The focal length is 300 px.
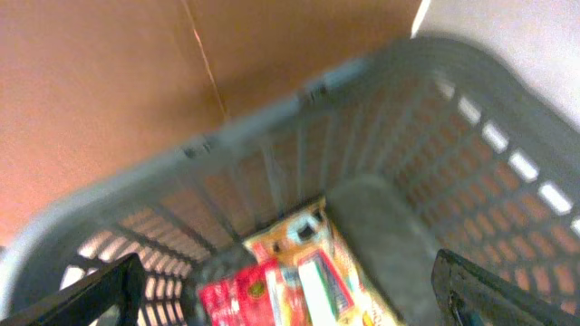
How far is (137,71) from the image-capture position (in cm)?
31.7

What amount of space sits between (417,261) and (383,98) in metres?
0.260

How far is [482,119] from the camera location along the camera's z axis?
0.894 feet

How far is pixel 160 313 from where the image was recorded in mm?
337

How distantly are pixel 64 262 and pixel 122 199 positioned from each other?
2.62 inches

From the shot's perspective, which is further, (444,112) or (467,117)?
(444,112)

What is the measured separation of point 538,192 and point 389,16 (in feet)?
1.092

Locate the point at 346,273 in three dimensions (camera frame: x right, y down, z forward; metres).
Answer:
(0.074, 0.147, 0.390)

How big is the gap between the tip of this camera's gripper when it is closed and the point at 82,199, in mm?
187

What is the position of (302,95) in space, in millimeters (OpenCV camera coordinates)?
(10, -58, 252)

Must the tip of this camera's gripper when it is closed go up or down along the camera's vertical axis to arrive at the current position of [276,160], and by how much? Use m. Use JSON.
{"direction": "up", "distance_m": 0.037}

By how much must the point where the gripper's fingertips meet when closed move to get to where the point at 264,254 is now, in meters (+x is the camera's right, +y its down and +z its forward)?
(-0.036, 0.092, 0.313)

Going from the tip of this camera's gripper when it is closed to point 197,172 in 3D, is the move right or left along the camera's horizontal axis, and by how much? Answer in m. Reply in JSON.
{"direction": "left", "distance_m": 0.076}

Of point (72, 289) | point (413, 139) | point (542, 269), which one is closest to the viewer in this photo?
point (72, 289)

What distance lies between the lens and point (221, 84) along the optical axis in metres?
0.393

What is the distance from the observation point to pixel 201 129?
438mm

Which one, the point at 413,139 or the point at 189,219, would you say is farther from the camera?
the point at 413,139

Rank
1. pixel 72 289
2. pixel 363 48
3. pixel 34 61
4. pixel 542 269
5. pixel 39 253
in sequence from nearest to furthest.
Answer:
pixel 72 289
pixel 39 253
pixel 34 61
pixel 542 269
pixel 363 48

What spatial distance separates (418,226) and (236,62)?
1.167 feet

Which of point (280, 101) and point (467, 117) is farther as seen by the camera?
point (467, 117)

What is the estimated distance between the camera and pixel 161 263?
341mm

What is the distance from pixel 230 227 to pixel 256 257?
0.217 ft

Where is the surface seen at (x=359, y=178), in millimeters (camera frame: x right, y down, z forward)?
(111, 24, 475)

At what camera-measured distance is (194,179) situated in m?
0.248

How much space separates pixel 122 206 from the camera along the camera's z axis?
224 mm

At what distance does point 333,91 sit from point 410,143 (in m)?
0.173

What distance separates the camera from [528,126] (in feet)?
0.786
